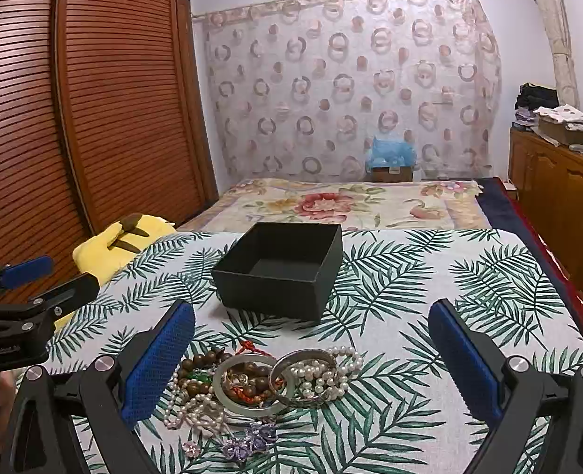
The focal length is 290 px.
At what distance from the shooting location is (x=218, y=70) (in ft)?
6.779

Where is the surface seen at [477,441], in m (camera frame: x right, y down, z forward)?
(0.138, 0.161, 0.145)

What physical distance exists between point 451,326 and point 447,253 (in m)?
0.332

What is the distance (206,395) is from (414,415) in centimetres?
17.7

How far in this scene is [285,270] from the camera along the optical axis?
40.8cm

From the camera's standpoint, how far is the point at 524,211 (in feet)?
5.010

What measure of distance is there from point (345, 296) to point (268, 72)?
2.141 m

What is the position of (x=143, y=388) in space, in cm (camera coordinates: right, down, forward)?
(-4.5, 4.6, 7.0)

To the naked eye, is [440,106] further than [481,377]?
Yes

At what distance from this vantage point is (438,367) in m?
0.221

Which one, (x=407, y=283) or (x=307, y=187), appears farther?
(x=307, y=187)

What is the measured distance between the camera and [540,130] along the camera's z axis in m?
1.219

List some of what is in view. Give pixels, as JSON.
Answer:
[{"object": "pale bangle", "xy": [245, 385]}, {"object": "silver bangle", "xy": [303, 378]}]

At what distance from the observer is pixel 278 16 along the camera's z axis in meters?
1.746

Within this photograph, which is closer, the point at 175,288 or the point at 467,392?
the point at 467,392

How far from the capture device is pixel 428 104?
69.66 inches

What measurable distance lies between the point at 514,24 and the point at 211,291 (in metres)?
2.531

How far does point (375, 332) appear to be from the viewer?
0.918 feet
